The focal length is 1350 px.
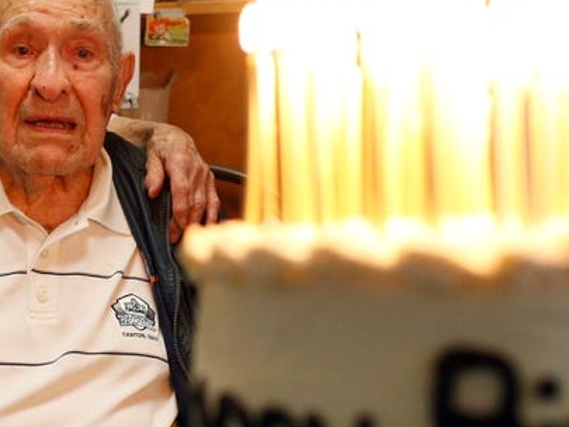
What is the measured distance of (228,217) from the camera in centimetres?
292

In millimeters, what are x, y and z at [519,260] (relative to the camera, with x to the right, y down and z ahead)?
(113, 23, 660)

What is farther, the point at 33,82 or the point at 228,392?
the point at 33,82

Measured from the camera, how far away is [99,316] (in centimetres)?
181

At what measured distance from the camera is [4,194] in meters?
1.90

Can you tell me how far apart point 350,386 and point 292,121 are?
186mm

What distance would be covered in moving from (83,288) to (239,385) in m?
1.12

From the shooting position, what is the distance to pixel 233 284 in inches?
29.0

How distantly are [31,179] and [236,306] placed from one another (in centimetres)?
122

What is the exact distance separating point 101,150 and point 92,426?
45cm

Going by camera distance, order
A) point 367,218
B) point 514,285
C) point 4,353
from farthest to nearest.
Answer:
1. point 4,353
2. point 367,218
3. point 514,285

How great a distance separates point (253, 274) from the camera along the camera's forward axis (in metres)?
0.72

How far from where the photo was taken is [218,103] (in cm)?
314

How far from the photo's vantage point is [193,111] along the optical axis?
10.4 feet

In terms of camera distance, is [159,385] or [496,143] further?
[159,385]

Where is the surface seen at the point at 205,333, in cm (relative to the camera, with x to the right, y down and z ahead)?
(-5, 7, 78)

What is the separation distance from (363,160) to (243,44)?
0.15 meters

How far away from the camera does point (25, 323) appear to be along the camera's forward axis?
1.78 m

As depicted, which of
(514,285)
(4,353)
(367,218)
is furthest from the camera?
(4,353)

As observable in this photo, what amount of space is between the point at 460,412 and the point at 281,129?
23 centimetres

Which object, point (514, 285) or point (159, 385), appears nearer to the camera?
point (514, 285)

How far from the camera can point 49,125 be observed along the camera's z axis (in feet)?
6.24

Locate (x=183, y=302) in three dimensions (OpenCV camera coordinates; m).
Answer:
(-0.14, 0.12, 1.87)
